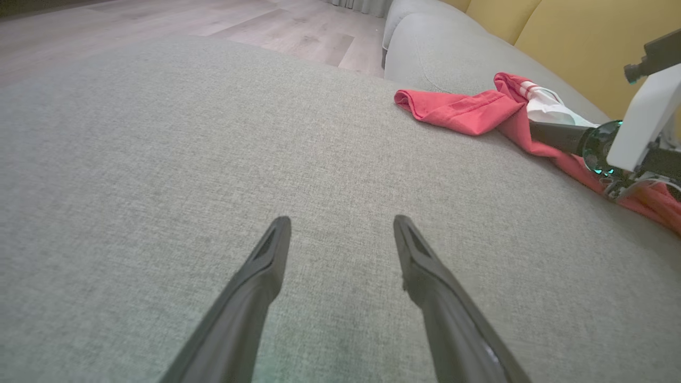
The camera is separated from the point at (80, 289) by 10.6 cm.
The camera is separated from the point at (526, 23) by 124.5 cm.
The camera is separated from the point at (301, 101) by 24.1 cm.
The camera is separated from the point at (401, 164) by 20.0 cm.
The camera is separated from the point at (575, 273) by 15.9 cm.
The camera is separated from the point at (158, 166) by 15.6 cm.
